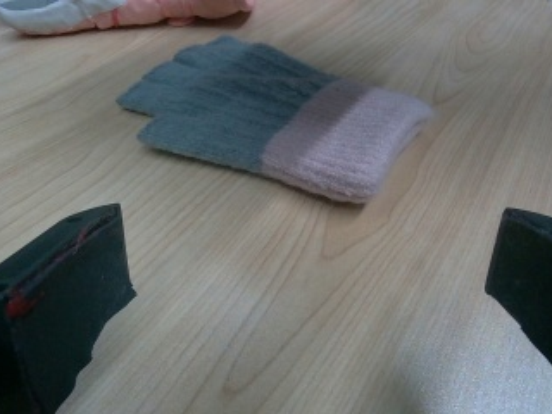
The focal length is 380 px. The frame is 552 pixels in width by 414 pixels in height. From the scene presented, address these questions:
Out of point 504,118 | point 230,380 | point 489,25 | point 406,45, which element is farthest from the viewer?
point 489,25

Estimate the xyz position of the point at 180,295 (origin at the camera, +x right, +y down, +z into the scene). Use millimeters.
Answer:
(-34, 32, 133)

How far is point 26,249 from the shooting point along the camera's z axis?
70 millimetres

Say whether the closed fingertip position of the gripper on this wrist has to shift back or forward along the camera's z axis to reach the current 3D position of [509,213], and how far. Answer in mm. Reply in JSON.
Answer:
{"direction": "back", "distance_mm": 31}

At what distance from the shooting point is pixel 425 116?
0.650 ft

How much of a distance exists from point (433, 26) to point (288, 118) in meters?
0.18

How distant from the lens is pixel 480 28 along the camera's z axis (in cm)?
28.6

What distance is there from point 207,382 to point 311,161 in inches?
3.78

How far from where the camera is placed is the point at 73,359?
73 millimetres

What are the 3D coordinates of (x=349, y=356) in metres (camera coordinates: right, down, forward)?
(0.023, 0.047, 0.118)

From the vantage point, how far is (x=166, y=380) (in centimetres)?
11.3

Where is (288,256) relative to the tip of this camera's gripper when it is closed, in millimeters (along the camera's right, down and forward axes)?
(-4, 11, 31)

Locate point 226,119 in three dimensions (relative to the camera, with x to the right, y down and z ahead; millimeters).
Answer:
(-25, -43, 187)

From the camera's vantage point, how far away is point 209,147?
0.17 metres

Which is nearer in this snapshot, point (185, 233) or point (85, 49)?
point (185, 233)

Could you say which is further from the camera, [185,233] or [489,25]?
[489,25]

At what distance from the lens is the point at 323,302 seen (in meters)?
0.13

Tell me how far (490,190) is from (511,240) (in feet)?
0.32

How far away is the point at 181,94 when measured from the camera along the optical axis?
20.4cm

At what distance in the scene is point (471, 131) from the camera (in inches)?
7.78

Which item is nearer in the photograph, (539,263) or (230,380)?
(539,263)

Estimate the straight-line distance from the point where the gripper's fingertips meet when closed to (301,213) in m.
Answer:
0.05

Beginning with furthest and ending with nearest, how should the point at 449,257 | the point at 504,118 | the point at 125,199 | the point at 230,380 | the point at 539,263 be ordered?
the point at 504,118
the point at 125,199
the point at 449,257
the point at 230,380
the point at 539,263

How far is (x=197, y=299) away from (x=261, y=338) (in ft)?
0.09

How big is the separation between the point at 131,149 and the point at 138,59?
10.0cm

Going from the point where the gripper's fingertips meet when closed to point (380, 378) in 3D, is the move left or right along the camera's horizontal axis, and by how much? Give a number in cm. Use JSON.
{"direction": "right", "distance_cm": 2.3}

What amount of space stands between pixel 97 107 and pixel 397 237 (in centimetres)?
18.0
